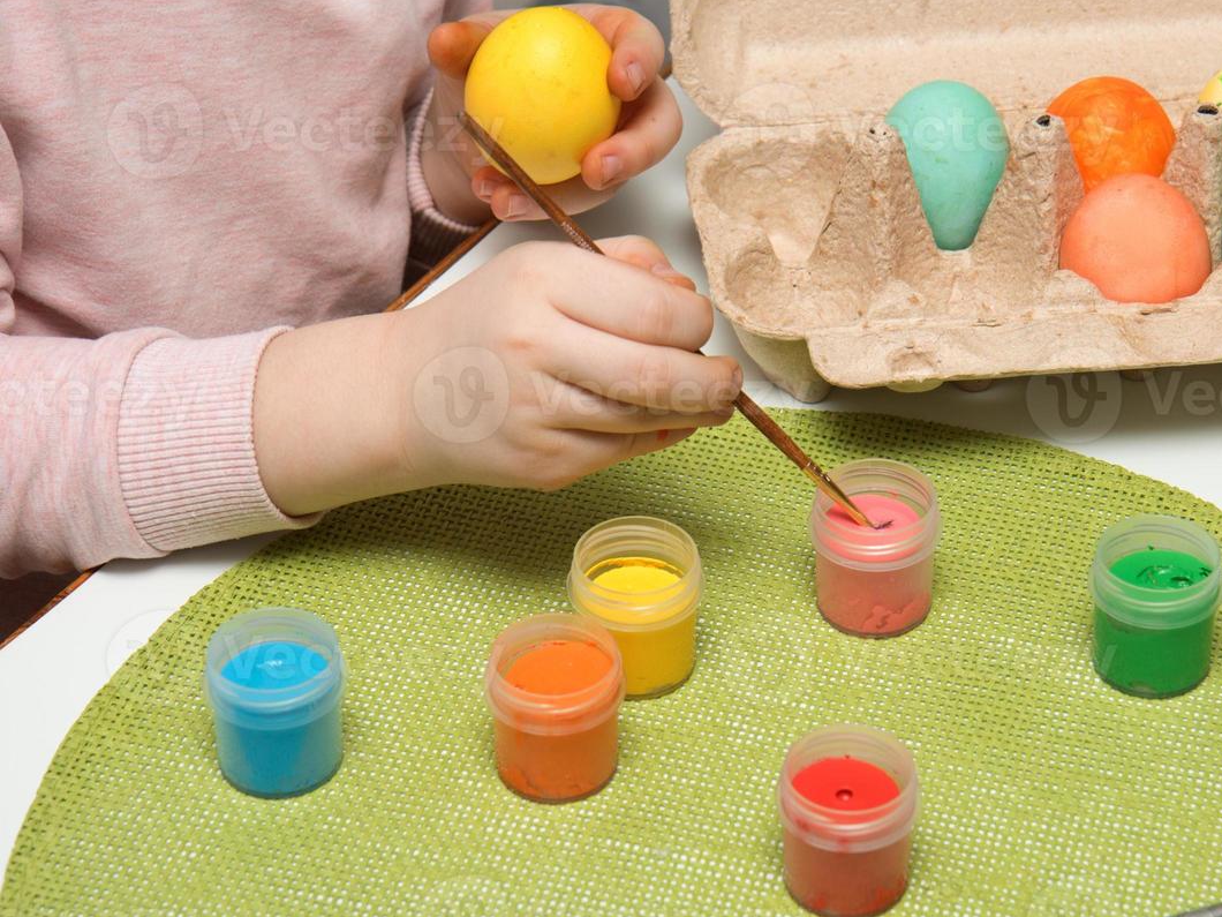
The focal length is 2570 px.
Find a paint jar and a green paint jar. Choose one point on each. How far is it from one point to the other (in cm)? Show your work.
Paint jar: at (555, 706), depth: about 63.2 cm
Green paint jar: at (1154, 603), depth: about 66.2 cm
Gap across the image: about 15.3 cm
Depth gap = 66.2 - 63.2 = 3.0 cm
Straight-line distance = sqrt(gap across the image^2 + depth gap^2) = sqrt(15.3^2 + 3.0^2) = 15.6 cm
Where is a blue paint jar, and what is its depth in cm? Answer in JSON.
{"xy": [274, 700], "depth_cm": 63.0}
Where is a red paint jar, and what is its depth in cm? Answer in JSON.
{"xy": [847, 820], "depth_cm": 60.7}
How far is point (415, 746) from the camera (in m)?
0.659
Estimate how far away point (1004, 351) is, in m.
0.733
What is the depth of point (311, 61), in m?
0.812
